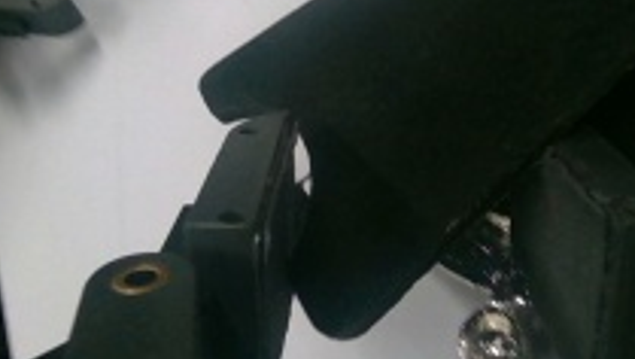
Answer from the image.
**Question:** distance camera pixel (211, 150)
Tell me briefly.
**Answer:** Somewhere near 19.5 centimetres.

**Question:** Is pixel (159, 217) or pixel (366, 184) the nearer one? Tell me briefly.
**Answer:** Pixel (366, 184).

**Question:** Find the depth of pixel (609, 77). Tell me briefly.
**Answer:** I'd say 8.8 centimetres.

